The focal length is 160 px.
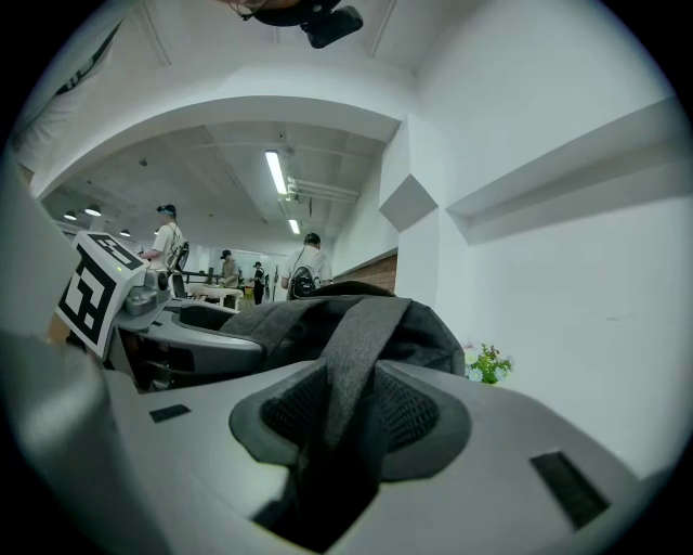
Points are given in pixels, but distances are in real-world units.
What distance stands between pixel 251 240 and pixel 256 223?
548mm

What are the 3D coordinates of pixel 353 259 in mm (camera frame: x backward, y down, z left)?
(-2482, -285, -92)

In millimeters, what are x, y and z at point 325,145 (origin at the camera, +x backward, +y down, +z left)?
(-2013, -1946, 325)

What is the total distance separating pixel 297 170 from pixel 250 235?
3050mm

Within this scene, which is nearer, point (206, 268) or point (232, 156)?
point (232, 156)

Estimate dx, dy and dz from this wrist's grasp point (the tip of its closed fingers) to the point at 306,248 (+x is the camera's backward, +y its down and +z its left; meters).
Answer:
(-1.463, -0.343, 0.391)

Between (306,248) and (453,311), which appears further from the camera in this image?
(306,248)

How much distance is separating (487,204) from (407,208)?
40.3 cm

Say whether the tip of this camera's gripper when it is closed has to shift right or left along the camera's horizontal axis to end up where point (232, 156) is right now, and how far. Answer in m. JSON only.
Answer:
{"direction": "left", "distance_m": 2.055}

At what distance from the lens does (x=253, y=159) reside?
7.601 feet

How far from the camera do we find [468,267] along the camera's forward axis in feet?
2.16

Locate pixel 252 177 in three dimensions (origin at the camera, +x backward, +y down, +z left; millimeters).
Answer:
(-2812, -2100, 1966)

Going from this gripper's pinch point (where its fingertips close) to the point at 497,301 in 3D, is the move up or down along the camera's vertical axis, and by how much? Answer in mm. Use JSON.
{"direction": "down", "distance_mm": 38}

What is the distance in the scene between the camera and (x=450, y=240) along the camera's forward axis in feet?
2.15

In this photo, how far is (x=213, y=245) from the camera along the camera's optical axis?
4399 millimetres

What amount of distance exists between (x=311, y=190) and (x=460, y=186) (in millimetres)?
2617

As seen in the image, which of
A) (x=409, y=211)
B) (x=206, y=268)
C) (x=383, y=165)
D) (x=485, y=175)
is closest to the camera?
(x=485, y=175)

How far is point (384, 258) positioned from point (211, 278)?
17.885ft

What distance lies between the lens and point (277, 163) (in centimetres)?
207.8

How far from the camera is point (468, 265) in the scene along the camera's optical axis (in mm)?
660

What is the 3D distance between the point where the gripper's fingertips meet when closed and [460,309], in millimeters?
748

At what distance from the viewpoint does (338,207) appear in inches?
140.00

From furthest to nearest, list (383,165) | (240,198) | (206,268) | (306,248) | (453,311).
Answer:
1. (206,268)
2. (240,198)
3. (306,248)
4. (383,165)
5. (453,311)

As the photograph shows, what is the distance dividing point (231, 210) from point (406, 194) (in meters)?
5.56

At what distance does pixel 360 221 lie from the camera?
7.918ft

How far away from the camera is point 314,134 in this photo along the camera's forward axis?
1821mm
